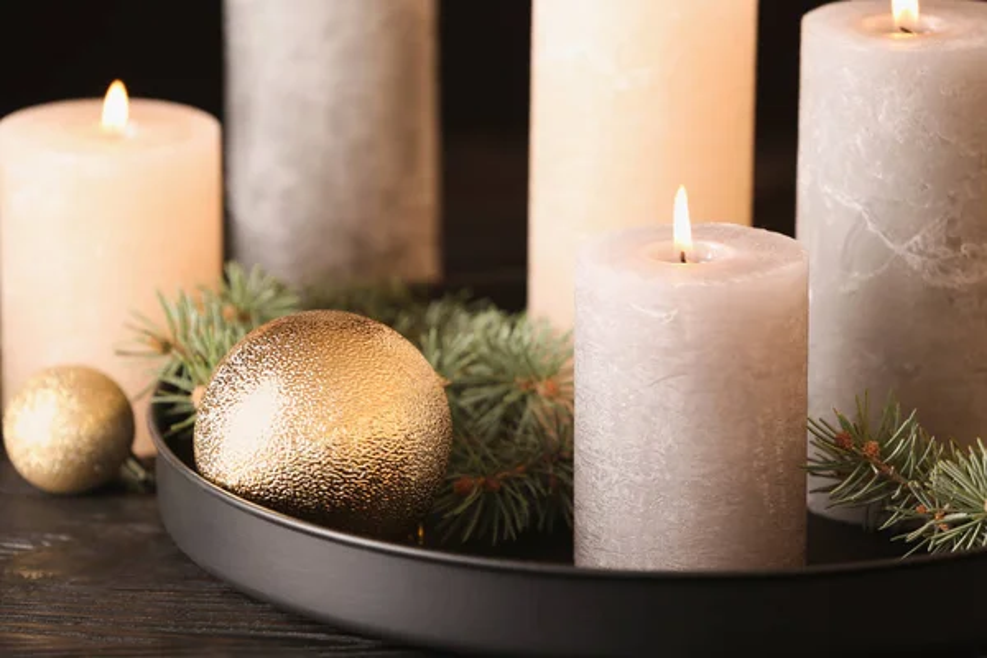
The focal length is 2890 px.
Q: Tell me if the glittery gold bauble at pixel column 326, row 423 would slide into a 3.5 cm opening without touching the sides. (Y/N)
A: N
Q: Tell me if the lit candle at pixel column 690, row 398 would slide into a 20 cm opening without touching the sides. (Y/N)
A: Y
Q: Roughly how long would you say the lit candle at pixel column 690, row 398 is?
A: approximately 11.1 cm
